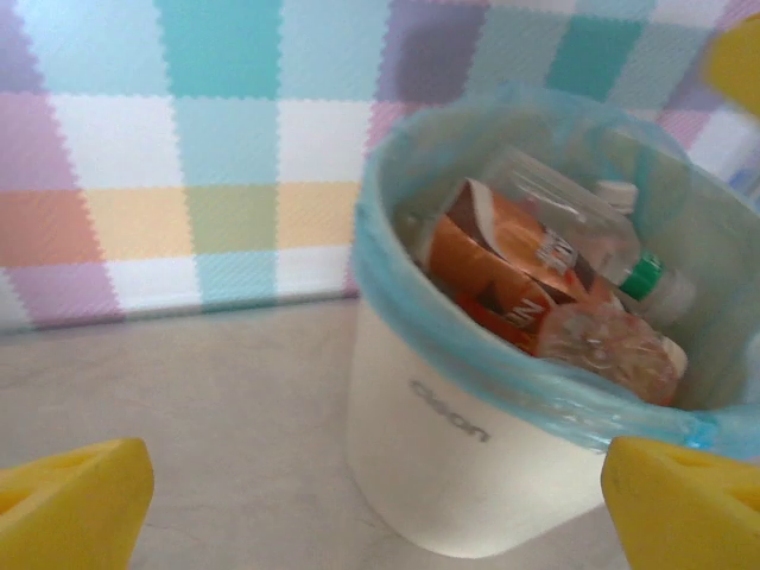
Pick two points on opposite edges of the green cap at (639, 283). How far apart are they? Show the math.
Real size ≈ 3.1 cm
Endpoints: (630, 297), (656, 258)
Size in pixels = √((656 − 630)² + (297 − 258)²) = 47 px
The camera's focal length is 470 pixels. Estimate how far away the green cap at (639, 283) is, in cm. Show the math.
Depth = focal length × real size ÷ size in pixels = 470 × 3.1 ÷ 47 = 31.0 cm
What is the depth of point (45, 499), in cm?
6.6
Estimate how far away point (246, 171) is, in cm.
44.5
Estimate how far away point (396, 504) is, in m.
0.384
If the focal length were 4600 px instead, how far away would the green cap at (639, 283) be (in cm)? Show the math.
Depth = focal length × real size ÷ size in pixels = 4600 × 3.1 ÷ 47 = 303.4 cm
